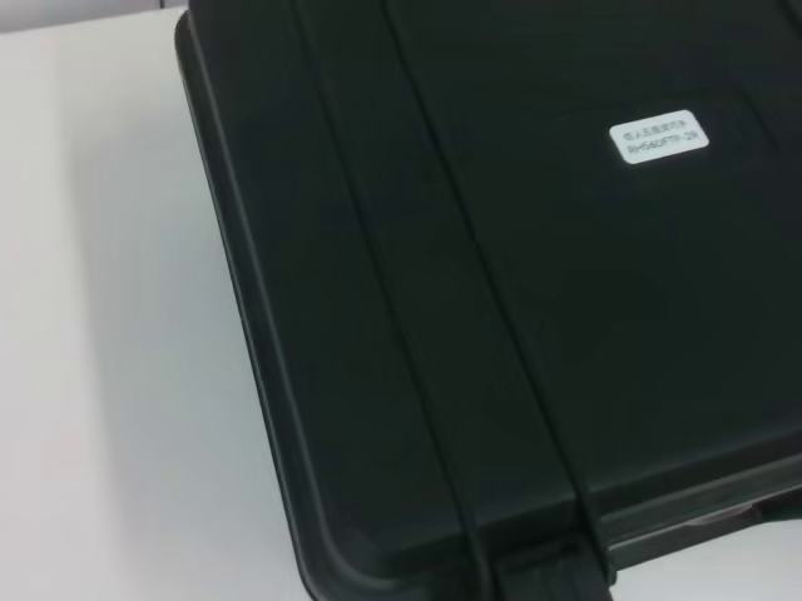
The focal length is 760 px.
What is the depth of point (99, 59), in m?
0.382
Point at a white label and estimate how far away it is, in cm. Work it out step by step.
Pixel: (667, 134)
Opposite edges: (616, 147), (699, 126)
Size in pixels = √((699 - 616)² + (147 - 126)²) = 86 px
Physical size ≈ 2.8 cm
Distance = focal length × physical size / size in pixels = 760 × 2.8 / 86 = 24.7 cm
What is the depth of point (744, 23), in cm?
26.3
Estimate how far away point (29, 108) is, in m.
0.366
